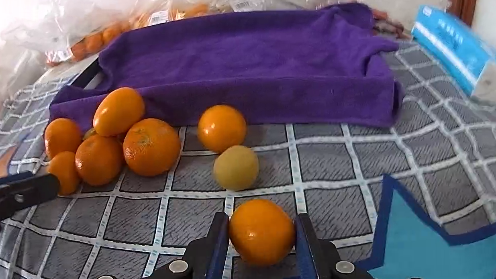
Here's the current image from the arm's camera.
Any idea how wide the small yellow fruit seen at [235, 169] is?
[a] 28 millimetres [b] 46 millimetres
[a]
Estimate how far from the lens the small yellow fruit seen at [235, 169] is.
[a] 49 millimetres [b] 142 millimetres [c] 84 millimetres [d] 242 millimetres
[b]
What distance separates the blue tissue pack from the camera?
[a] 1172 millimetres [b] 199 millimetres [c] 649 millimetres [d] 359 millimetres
[b]
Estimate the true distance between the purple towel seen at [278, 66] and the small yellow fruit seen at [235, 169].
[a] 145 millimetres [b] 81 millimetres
[a]
